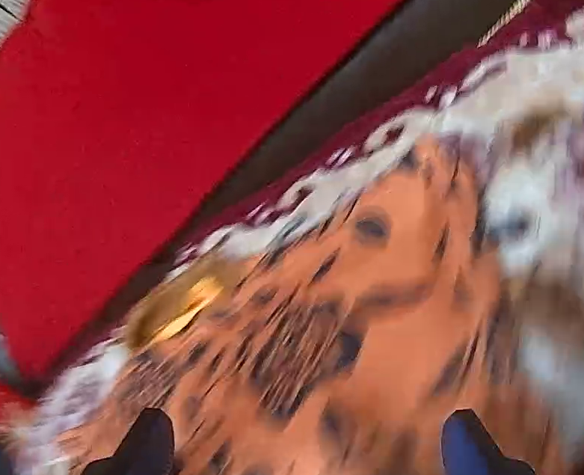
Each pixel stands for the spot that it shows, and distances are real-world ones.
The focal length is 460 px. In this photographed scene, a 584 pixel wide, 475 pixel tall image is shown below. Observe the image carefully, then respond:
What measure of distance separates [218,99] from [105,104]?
20.1 centimetres

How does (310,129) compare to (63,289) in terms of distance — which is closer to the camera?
(310,129)

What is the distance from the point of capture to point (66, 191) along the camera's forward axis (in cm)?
71.4

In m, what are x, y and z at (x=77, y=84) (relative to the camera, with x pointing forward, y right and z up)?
(0.643, -0.336, 0.247)

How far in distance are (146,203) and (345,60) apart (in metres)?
0.35

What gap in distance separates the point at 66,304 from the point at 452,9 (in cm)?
79.2

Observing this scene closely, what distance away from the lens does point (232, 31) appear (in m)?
0.52

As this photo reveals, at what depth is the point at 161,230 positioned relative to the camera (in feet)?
2.15

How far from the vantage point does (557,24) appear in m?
0.33

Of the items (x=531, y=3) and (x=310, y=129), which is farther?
(x=310, y=129)

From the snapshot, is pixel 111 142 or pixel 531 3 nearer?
pixel 531 3

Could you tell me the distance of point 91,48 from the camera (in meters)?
0.61

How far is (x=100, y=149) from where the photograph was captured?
2.162ft

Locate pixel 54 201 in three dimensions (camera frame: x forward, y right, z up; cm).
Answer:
(73.3, -41.8, 7.1)

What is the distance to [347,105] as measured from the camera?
509 millimetres

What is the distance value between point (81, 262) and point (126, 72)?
13.42 inches

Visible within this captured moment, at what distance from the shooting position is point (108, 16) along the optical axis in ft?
1.91

